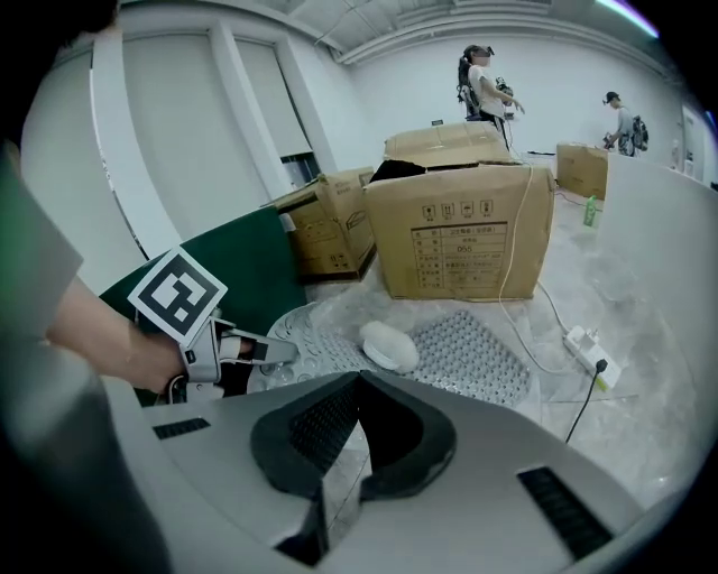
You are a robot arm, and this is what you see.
Measured in 3D, the distance from the point at (217, 276) to the mat at (472, 352) is 756 mm.
The mat at (472, 352) has a depth from the camera of 423 mm.
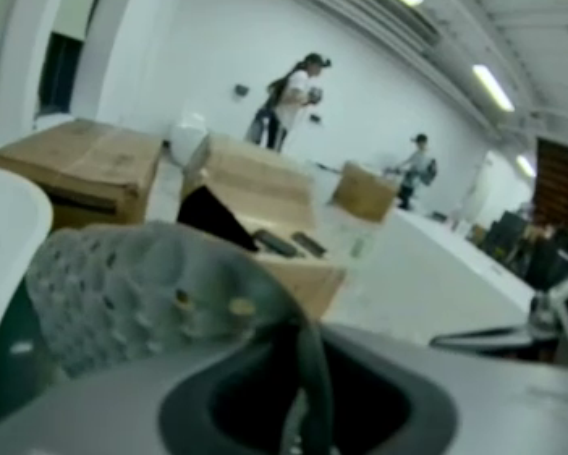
Measured in 3D, the distance from the point at (327, 233) to the point at (261, 29) is 2564 mm.
The point at (394, 54) has a depth from the camera of 2861 mm.
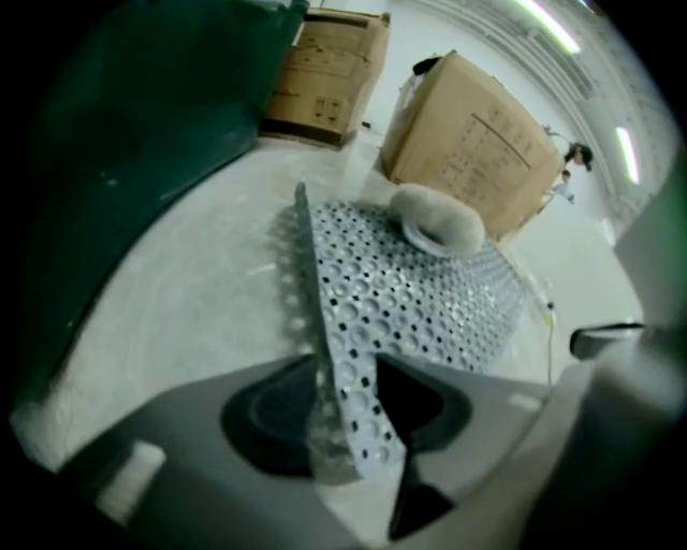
Measured in 3D, the distance from the slipper at (434, 219) to the mat at (429, 302) is 125 mm.
The point at (252, 236) has a depth from the camera of 192 mm.
